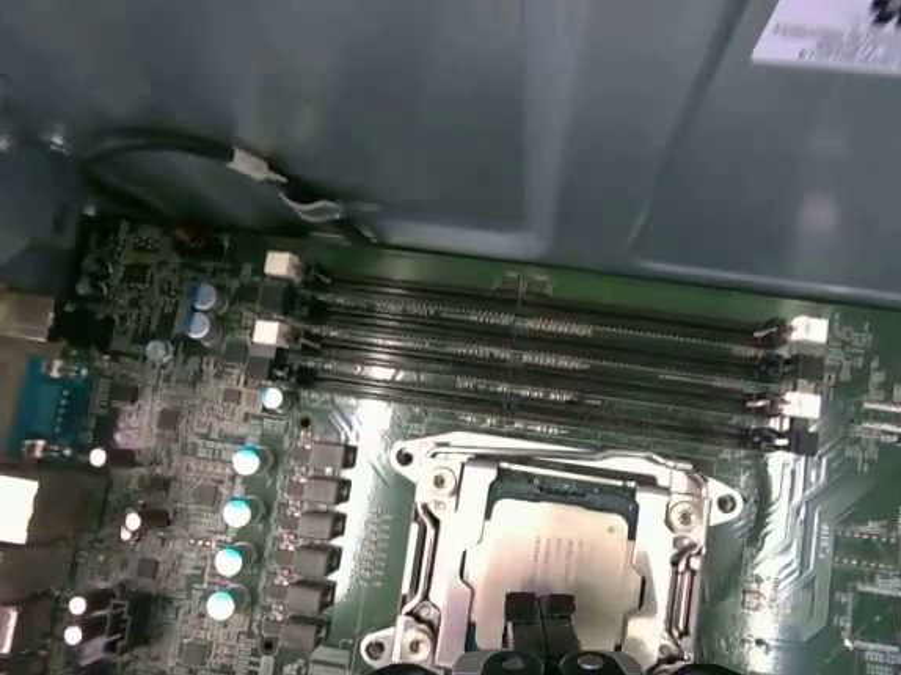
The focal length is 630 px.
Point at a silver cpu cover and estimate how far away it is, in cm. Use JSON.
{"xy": [482, 543], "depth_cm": 17.5}
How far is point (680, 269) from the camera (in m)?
0.180
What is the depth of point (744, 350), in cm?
18.0
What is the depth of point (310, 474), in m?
0.185
